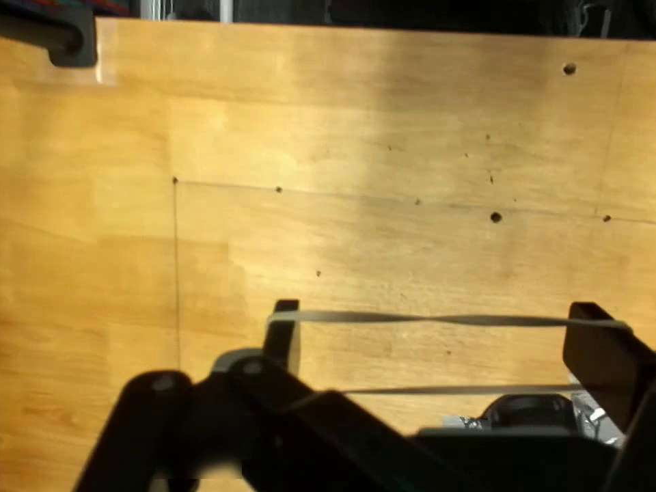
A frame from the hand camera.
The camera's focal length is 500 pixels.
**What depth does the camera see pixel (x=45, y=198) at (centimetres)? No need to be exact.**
Roughly 51 cm.

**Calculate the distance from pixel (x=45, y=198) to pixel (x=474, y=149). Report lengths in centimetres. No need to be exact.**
That's roughly 42 cm.

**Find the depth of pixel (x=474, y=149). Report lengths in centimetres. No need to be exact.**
That's 42 cm.

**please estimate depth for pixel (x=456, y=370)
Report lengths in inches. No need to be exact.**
Maybe 19 in.

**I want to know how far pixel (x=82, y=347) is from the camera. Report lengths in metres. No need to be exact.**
Estimated at 0.55 m.

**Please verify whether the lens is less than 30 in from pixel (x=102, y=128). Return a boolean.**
True

